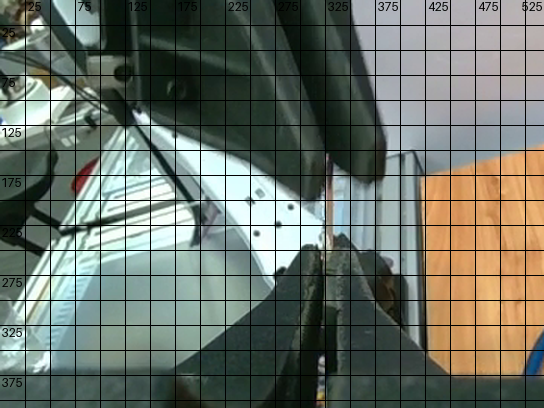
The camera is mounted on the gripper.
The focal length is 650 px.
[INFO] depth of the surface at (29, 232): 2.253 m
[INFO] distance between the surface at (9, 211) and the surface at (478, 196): 1.459 m
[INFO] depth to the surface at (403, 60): 0.726 m
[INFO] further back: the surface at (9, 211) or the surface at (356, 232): the surface at (9, 211)
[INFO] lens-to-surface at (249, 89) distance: 0.171 m
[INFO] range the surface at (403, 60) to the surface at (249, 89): 0.592 m
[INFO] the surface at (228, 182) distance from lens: 0.522 m
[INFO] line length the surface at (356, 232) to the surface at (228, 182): 0.264 m
